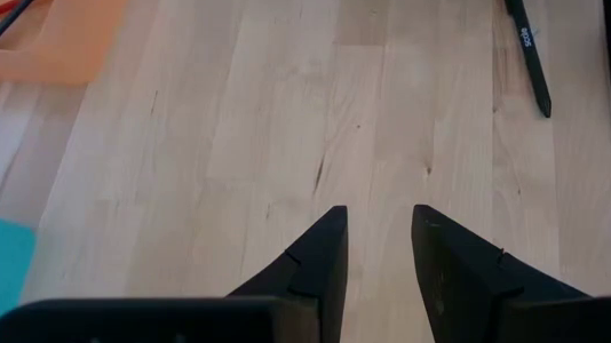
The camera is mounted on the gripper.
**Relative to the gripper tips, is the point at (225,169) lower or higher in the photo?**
The point at (225,169) is higher in the photo.

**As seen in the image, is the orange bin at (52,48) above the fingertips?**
Yes.

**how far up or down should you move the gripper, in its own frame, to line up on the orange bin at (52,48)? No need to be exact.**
Move the gripper 4 cm up.

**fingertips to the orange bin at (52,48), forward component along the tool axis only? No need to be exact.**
I'd say 23 cm.

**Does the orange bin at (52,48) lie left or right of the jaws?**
Left for the orange bin at (52,48).

